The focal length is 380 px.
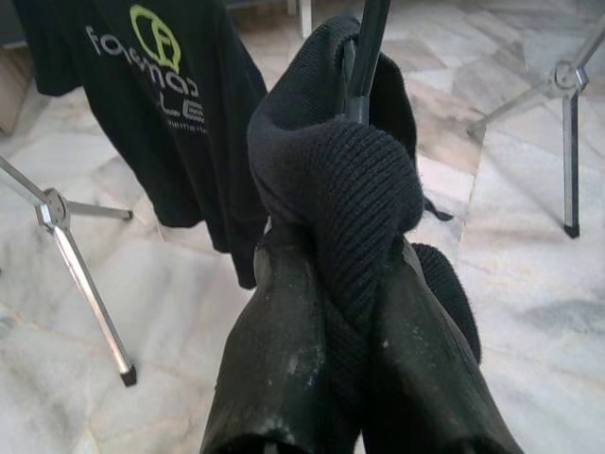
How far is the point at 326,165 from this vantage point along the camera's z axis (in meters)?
0.063

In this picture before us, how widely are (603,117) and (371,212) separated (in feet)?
4.930

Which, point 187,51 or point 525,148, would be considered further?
point 525,148

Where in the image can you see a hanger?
[360,83]

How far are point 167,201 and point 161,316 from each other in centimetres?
32.5

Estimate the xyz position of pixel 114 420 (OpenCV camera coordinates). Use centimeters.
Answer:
(-37.9, 38.3, 75.3)

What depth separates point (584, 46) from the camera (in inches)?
30.97

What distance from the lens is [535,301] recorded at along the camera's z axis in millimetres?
838

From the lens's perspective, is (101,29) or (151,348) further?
(151,348)

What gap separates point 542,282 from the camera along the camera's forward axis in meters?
0.863

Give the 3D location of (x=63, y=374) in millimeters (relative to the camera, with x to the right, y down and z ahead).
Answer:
(-509, 306, 796)

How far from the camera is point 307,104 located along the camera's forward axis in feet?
0.419

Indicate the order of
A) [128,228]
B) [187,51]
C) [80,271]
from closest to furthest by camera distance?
[187,51]
[80,271]
[128,228]

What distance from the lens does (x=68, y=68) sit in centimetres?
56.7

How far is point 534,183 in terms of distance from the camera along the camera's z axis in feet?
3.400

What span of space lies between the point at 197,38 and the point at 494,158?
3.308 ft

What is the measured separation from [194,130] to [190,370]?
1.755 feet

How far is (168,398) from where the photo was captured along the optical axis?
0.764 m
